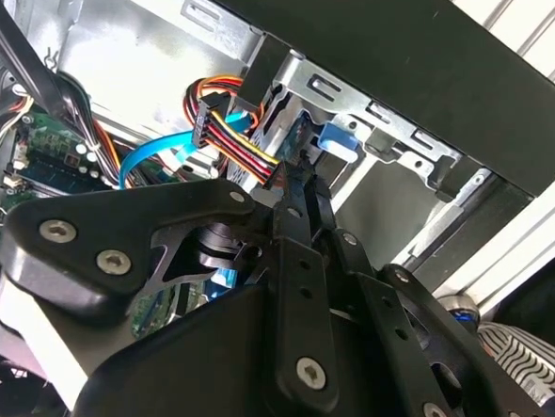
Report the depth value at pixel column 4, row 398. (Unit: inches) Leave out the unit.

12.3

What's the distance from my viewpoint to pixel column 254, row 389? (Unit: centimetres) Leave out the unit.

6.4

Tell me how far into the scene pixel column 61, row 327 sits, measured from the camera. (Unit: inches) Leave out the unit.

2.5

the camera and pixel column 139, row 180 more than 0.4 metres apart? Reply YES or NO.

NO

